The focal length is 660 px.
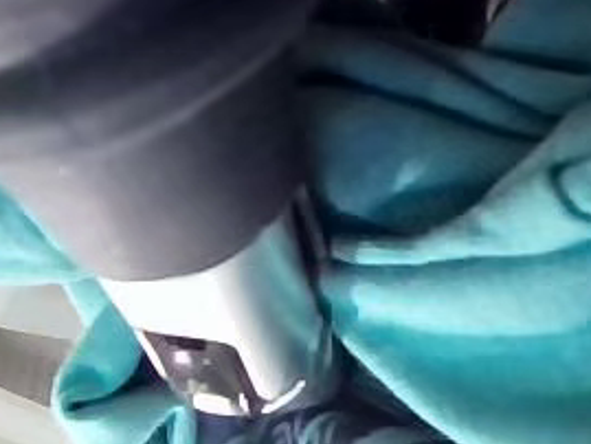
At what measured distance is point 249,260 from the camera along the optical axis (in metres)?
0.07

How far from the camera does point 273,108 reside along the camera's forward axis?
0.220 ft

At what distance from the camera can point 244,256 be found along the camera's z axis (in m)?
0.07

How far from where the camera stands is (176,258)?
0.07 metres

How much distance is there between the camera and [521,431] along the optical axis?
0.08m

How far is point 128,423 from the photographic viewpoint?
0.10 meters

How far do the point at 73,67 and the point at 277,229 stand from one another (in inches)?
1.10

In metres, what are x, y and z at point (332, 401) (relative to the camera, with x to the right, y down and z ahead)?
(0.005, 0.024, 0.094)

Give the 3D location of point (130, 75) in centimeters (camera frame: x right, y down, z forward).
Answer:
(-1.4, -1.2, 5.5)

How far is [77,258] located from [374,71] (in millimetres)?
38

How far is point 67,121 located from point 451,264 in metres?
0.04

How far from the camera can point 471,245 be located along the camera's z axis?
7.2cm

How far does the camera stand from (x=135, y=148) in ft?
0.20

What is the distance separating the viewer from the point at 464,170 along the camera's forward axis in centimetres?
7.4

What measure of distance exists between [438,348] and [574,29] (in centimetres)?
4.0

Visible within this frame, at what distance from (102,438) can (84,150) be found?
0.190 ft

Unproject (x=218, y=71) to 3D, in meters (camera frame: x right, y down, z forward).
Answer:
(-0.007, -0.013, 0.058)

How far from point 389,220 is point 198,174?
0.078 feet
